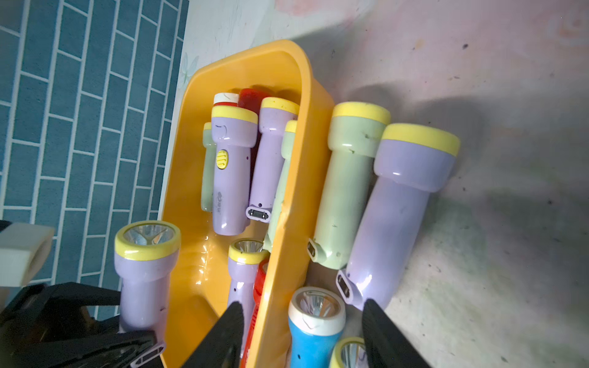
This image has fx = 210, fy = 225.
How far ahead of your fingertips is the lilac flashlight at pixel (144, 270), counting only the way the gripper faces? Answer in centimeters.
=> 5.8
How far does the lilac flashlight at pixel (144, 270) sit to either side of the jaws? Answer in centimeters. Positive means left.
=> 12.4
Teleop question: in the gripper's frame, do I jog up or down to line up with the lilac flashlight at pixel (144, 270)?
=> down
